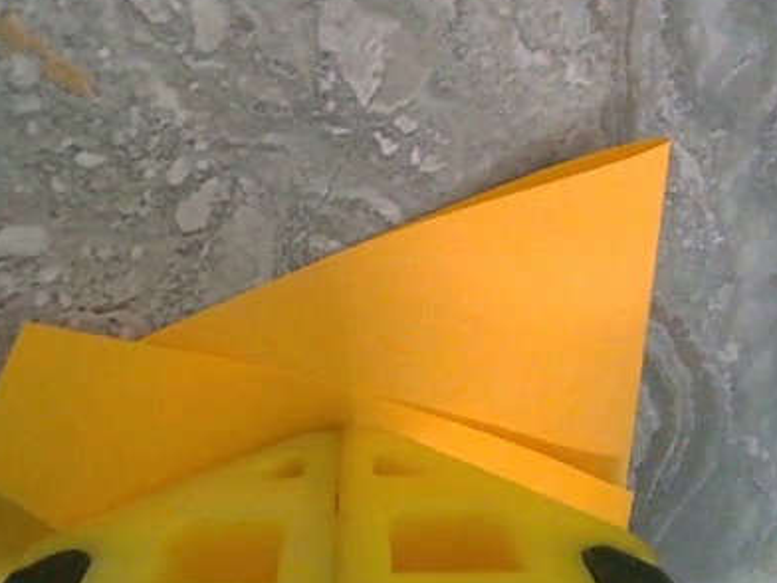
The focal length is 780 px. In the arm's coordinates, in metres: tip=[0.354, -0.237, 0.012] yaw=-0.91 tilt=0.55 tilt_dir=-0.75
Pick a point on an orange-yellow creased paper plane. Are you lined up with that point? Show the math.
Orange-yellow creased paper plane: at (478, 334)
Spot straight below the gripper: (329, 470)
Offset right in the image ≈ 0.019 m
Offset up in the image ≈ 0.014 m
Image right, in the arm's axes = (cos(yaw), sin(yaw)) = (cos(-0.91), sin(-0.91)) = (0.614, -0.790)
Image up, in the arm's axes = (-sin(yaw), cos(yaw)) = (0.790, 0.614)
Move = offset right * image right + offset up * image up = 0.019 * (0.614, -0.790) + 0.014 * (0.790, 0.614) = (0.023, -0.006) m
Goal = tip + move = (0.354, -0.237) + (0.023, -0.006) = (0.377, -0.243) m
Length of the move = sqrt(0.023^2 + (-0.006)^2) = 0.024 m
Lined up (within 0.02 m)? 0.024 >= 0.02, so no
